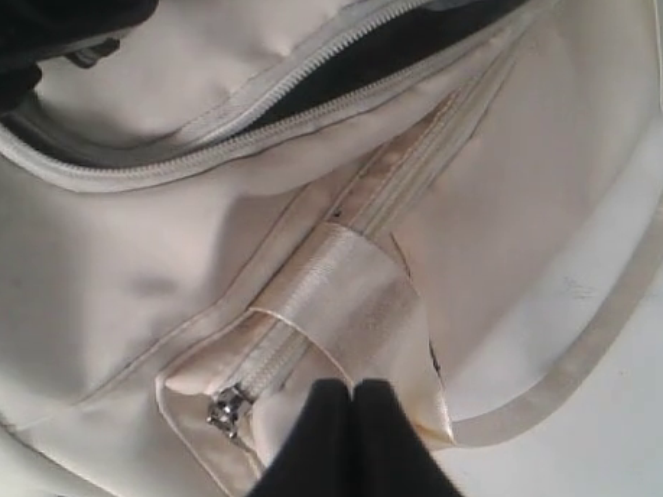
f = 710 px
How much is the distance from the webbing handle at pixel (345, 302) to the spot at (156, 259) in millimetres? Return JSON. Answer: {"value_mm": 52}
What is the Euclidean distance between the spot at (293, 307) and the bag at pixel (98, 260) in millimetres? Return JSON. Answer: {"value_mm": 52}
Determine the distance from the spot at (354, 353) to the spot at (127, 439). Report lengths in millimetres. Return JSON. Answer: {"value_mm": 64}
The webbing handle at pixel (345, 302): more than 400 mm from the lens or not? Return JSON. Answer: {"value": false}
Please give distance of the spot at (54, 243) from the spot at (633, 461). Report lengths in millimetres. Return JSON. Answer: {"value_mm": 267}
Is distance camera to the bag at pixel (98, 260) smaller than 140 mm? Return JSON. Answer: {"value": false}
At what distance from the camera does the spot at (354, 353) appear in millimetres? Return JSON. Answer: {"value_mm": 198}
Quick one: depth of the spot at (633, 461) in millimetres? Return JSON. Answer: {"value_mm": 322}
